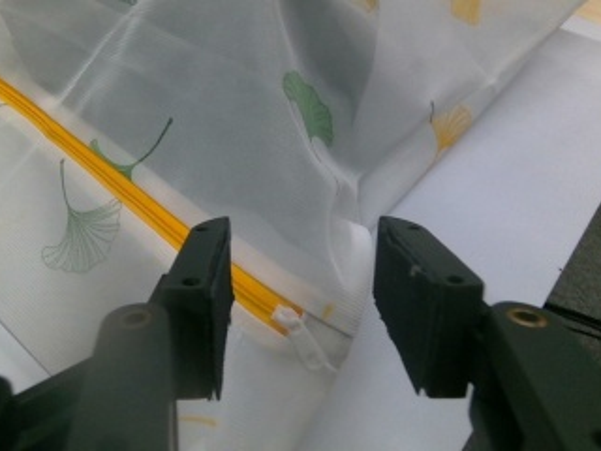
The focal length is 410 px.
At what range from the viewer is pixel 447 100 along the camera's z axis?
0.25m

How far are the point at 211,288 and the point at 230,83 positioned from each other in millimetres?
153

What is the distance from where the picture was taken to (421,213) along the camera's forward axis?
24.5cm

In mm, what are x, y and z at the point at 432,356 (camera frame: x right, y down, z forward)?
(24, 24, 77)

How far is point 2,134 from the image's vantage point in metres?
0.25

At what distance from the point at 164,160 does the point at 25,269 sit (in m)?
0.09

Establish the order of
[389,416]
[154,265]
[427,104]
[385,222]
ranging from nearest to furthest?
[385,222]
[389,416]
[154,265]
[427,104]

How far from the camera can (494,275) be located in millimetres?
227

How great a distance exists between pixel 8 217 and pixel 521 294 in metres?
0.28

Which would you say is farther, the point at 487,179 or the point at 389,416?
the point at 487,179

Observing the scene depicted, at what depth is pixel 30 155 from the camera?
242mm

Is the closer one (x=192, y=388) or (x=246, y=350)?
(x=192, y=388)

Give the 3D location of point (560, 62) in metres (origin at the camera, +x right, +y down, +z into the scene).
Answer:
(0.202, -0.127, 0.334)

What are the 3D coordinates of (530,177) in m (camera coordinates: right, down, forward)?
(0.144, -0.030, 0.268)

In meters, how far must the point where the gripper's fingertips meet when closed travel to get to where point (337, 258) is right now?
0.09

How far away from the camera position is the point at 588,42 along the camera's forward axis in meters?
0.35

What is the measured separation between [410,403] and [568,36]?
33.4 cm

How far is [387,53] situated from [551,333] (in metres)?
0.20

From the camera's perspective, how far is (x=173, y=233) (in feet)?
0.69

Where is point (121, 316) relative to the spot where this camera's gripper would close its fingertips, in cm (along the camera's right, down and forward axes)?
(-3.0, 0.9, -4.5)

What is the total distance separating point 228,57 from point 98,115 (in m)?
0.09

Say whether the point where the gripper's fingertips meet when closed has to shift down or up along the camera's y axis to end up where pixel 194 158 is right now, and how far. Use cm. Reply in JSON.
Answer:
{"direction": "up", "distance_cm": 4.2}

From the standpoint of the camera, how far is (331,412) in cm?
18.1

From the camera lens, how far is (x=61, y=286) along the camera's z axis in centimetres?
20.0

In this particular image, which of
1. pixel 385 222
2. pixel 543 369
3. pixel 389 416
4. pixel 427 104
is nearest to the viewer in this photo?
pixel 543 369

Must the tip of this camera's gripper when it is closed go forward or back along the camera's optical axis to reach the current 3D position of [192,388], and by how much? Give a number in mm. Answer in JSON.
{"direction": "back", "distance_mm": 34}

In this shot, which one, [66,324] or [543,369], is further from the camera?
[66,324]
